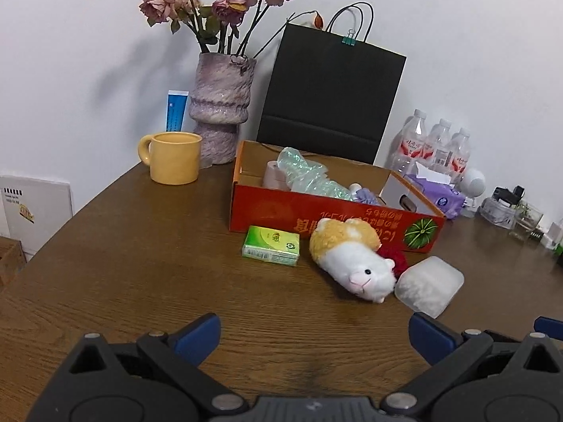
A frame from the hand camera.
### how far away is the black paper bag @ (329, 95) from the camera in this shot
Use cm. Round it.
55 cm.

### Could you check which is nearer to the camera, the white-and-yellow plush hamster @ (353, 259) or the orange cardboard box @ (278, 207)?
The white-and-yellow plush hamster.

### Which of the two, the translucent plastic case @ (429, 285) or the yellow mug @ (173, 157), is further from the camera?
The yellow mug.

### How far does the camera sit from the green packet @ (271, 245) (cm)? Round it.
35 cm.

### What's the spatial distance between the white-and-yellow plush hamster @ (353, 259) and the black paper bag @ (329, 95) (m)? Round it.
0.39 m.

